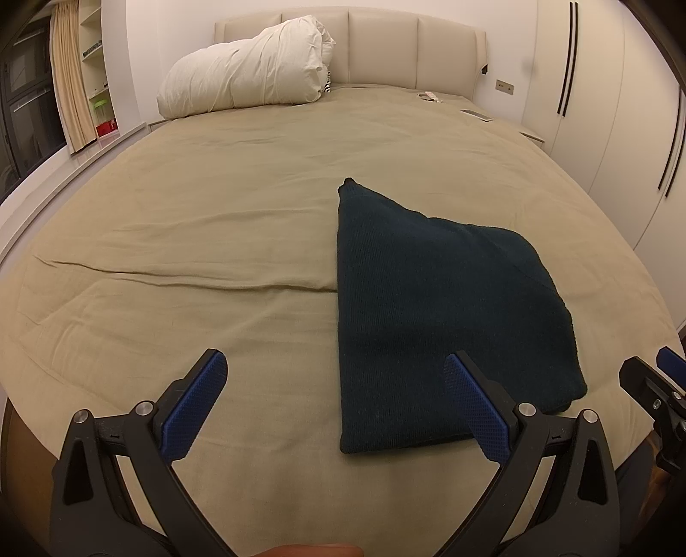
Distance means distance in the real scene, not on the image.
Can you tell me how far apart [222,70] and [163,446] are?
1.396m

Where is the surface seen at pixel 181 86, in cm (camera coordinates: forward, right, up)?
(90.7, -78.3, 95.8)

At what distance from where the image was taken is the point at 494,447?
65mm

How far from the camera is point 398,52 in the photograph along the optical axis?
1157 millimetres

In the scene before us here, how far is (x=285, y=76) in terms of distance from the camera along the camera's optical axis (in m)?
0.911

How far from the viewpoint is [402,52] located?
3.775 feet

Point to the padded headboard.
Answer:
[382, 43]

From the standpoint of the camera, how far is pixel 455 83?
127.3cm

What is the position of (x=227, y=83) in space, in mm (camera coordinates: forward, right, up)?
(911, -504, 888)

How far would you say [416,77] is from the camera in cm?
128.8

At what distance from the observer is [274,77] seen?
91.2 centimetres

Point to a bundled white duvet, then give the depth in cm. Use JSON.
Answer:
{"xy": [245, 71], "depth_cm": 88.5}

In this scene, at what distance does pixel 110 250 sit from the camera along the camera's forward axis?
363 millimetres

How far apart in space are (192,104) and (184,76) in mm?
192
